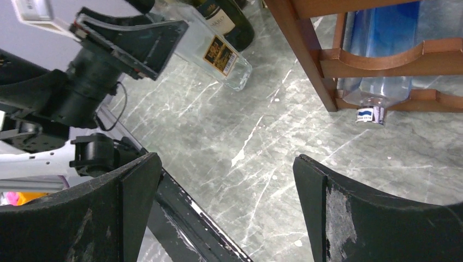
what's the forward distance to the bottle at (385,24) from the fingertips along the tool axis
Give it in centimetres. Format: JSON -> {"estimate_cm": 20.7}
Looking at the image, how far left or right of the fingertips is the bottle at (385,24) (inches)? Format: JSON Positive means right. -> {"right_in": 7.5}
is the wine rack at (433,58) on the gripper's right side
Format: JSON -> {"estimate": true}
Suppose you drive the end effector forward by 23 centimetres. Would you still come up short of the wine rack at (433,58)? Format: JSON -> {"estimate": false}
